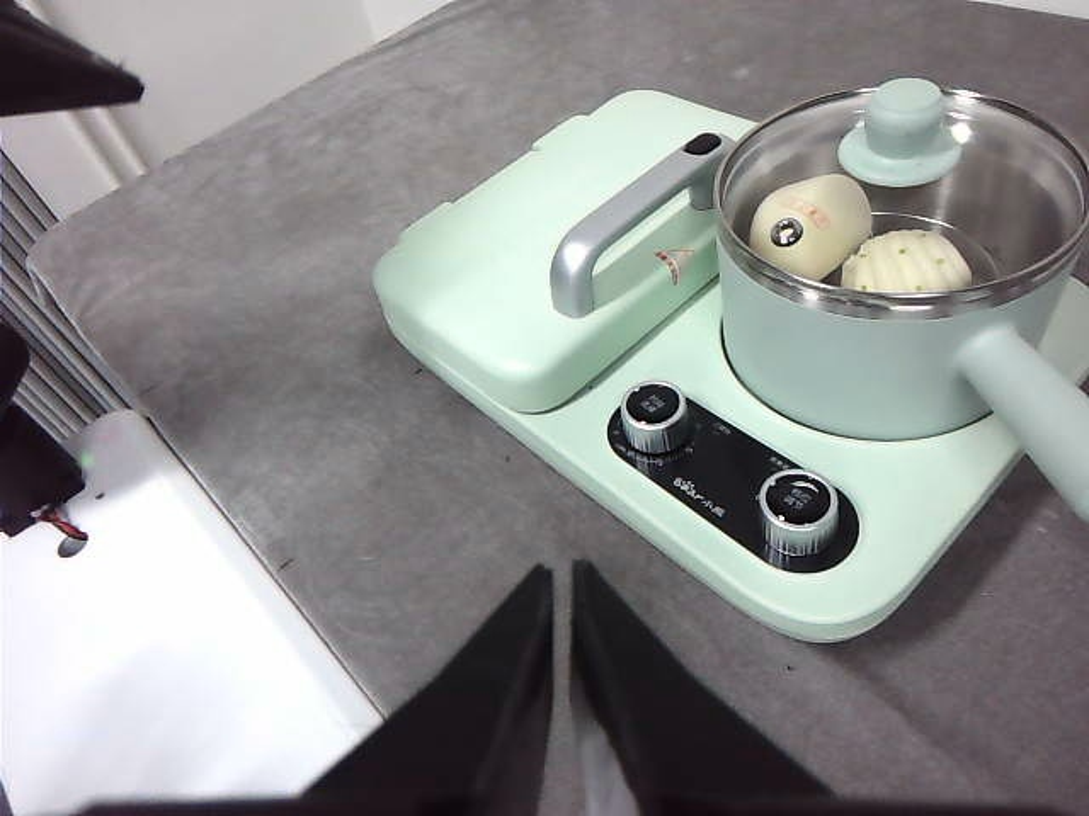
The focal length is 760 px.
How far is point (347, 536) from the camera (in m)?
0.450
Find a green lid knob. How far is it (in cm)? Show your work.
Location: (902, 145)
Edge pixels: (878, 88), (910, 186)
Span in the image = sqrt((910 - 878)^2 + (186 - 88)^2) = 103 px
True span ≈ 4.2 cm
Depth = focal length * true span / span in the image = 760 * 4.2 / 103 = 31.0 cm
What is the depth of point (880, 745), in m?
0.328
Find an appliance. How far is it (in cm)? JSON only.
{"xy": [814, 527], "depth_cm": 32.1}
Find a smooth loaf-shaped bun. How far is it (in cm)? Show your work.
Location: (810, 221)
Edge pixels: (777, 189), (846, 257)
Span in the image = sqrt((846 - 777)^2 + (257 - 189)^2) = 97 px
True span ≈ 4.6 cm
Depth = focal length * true span / span in the image = 760 * 4.6 / 97 = 36.0 cm
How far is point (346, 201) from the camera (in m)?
0.684
